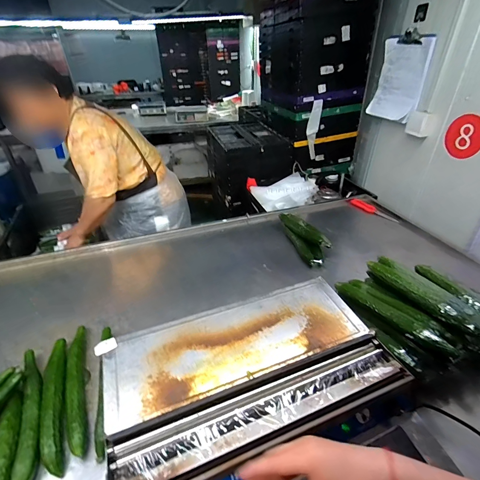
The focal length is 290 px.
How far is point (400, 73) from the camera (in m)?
1.18
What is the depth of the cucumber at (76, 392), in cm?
64.5
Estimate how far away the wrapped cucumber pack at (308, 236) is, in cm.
106.5
